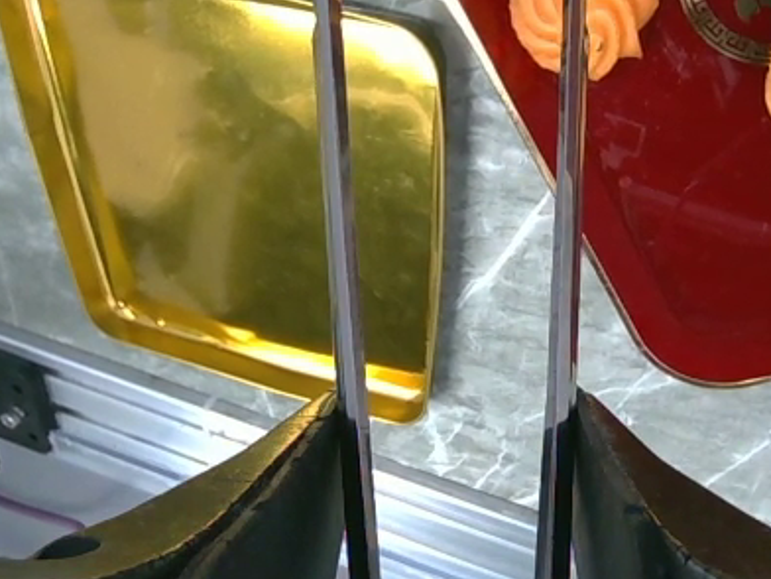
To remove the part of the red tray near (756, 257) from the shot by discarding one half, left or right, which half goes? right
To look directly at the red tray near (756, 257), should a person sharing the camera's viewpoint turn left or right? right
